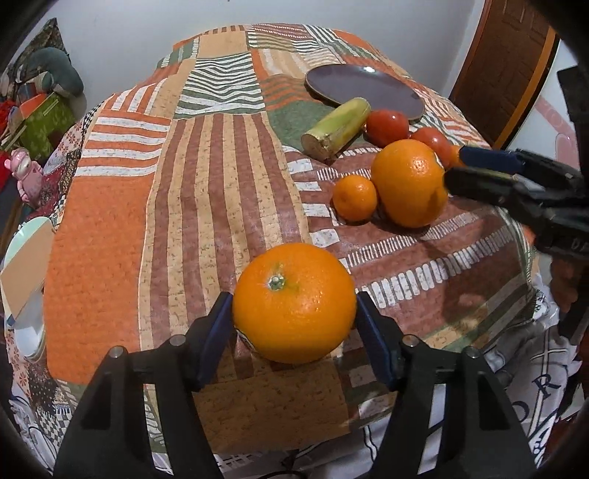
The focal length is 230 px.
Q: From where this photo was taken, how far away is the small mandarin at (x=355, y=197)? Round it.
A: 6 inches.
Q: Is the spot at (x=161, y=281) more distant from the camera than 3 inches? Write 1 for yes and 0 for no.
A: 1
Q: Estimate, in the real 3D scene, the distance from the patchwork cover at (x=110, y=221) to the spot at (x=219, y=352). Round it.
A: Estimated: 6 inches.
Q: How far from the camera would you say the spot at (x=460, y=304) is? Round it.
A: It's roughly 5 inches from the lens.
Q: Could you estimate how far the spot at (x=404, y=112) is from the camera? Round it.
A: 11 inches or so.
